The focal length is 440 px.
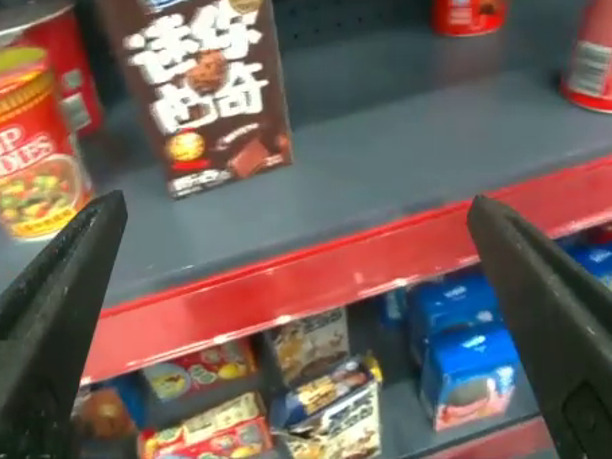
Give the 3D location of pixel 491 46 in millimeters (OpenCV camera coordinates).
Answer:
(177, -177, 446)

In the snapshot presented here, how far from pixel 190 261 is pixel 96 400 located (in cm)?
38.1

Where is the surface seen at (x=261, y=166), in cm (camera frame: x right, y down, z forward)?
(-3.2, -4.5, 31.3)

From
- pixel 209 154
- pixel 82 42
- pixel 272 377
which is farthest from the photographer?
pixel 272 377

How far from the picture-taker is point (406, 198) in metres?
0.284

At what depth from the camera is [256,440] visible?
1.802ft

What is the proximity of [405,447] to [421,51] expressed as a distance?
453 millimetres

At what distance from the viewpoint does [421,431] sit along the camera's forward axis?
56.6cm

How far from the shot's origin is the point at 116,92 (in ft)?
1.455

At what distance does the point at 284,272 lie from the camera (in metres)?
0.259

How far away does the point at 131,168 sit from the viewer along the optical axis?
0.341 m

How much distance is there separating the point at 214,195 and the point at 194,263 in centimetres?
6.4

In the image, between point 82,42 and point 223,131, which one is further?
point 82,42

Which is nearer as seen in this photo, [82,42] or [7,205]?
[7,205]

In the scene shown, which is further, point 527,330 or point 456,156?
point 456,156

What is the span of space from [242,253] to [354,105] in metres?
0.190

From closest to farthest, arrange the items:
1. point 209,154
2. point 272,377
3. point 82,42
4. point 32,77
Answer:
point 32,77 < point 209,154 < point 82,42 < point 272,377

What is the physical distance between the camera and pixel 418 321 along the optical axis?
0.571m

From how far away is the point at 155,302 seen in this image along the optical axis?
9.60 inches

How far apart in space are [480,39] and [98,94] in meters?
0.392

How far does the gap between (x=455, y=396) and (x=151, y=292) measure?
1.329 ft

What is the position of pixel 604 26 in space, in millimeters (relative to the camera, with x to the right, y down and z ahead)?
(194, -133, 309)

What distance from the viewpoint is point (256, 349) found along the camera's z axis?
2.144ft
